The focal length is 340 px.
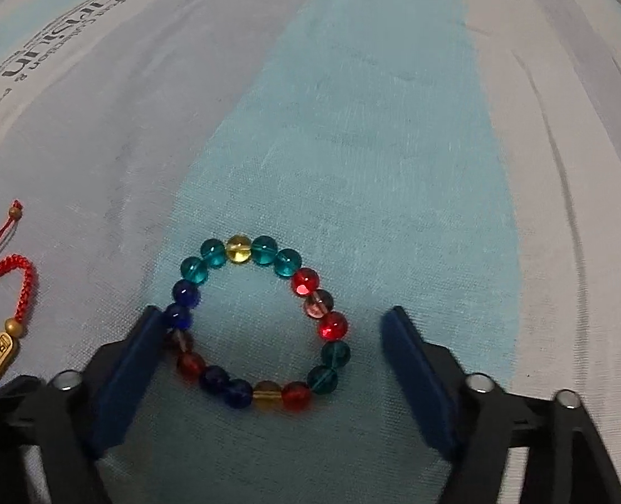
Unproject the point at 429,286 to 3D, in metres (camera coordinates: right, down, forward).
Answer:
(0.045, 0.014, 0.125)

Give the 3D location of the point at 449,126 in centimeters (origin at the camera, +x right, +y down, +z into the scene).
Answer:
(7.9, -6.8, 17.0)

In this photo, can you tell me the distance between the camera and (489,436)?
0.058 meters

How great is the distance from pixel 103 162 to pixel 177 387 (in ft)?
0.361

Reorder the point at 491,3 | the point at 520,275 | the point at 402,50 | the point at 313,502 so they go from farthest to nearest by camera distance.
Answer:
1. the point at 491,3
2. the point at 402,50
3. the point at 520,275
4. the point at 313,502

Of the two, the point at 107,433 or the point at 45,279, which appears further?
the point at 45,279

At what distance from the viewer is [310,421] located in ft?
0.331

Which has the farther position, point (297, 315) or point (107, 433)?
point (297, 315)

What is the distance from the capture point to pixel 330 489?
3.57 inches

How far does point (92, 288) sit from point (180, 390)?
2.04 inches

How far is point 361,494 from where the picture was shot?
0.296ft

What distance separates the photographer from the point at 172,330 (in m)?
0.108

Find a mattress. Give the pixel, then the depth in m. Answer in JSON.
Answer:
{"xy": [379, 95], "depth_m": 0.176}

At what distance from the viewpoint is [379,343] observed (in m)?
0.114

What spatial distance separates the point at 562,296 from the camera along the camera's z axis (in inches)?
4.96

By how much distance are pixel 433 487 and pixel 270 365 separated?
7.2cm

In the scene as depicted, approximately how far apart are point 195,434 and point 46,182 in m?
0.135

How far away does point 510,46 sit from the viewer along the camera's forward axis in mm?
241
